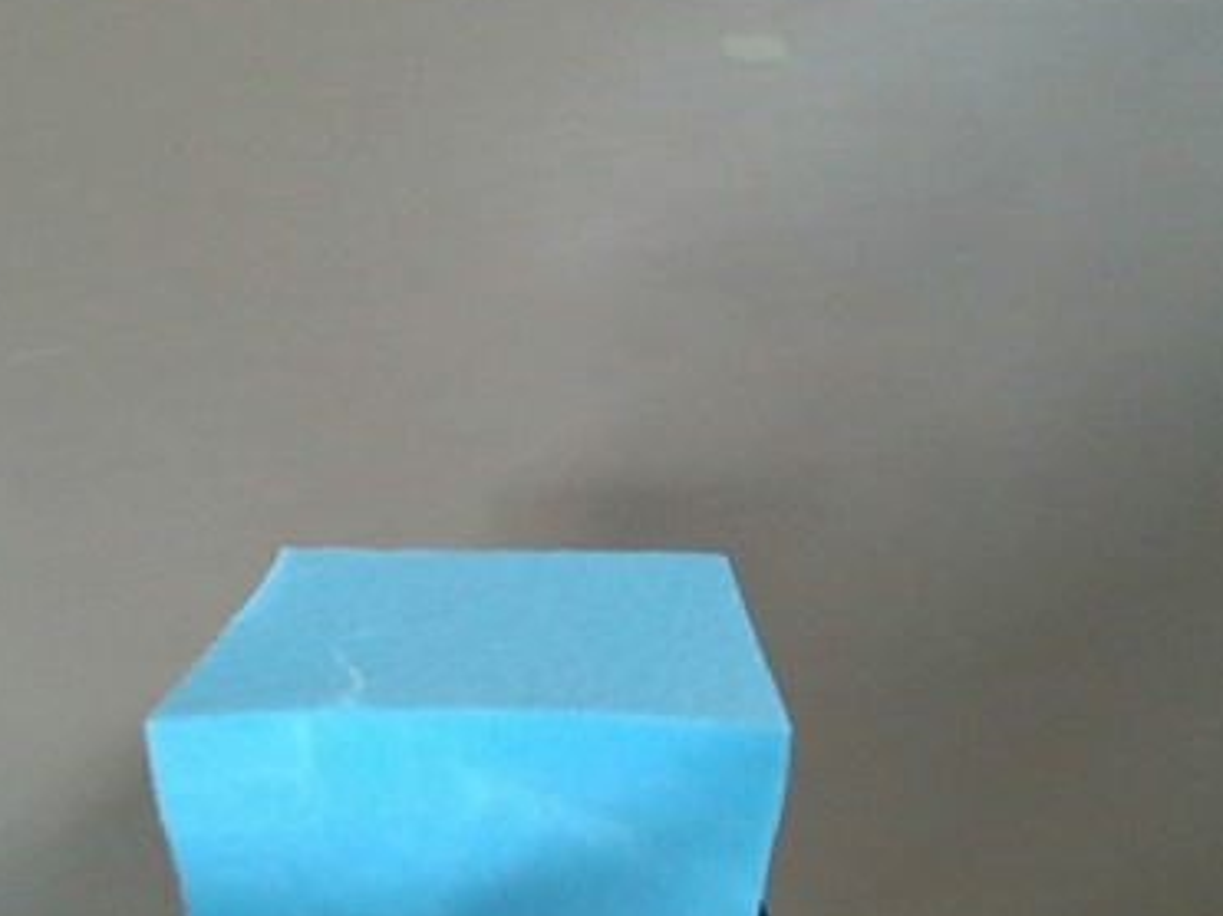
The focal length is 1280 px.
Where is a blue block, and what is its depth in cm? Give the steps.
Pixel: (469, 789)
Edge pixels: (186, 909), (759, 909)
Span in pixels = 759 − 186 = 573 px
Real span ≈ 5.4 cm
Distance from the camera = focal length × real span ÷ span in pixels = 1280 × 5.4 ÷ 573 = 12.1 cm
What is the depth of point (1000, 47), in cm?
25.6
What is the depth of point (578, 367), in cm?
24.1
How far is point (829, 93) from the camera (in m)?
0.25
